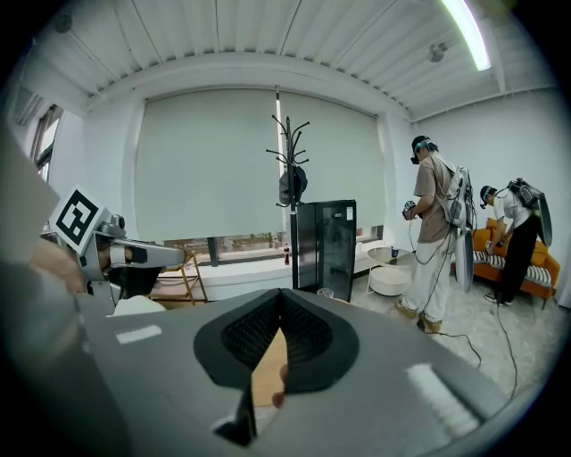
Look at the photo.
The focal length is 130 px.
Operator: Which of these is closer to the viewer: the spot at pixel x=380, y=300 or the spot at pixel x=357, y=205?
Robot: spot at pixel x=380, y=300
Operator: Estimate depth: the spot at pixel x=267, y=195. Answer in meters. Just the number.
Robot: 1.38
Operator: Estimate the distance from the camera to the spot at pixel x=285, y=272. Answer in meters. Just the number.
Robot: 1.32
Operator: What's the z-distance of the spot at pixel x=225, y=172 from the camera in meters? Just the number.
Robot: 1.25
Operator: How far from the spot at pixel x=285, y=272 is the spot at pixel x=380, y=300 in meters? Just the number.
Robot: 1.04
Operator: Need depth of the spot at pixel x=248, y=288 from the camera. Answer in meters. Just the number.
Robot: 1.24
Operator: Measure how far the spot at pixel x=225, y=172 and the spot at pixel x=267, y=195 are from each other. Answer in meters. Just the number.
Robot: 0.48
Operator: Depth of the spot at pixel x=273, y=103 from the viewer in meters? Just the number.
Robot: 1.26
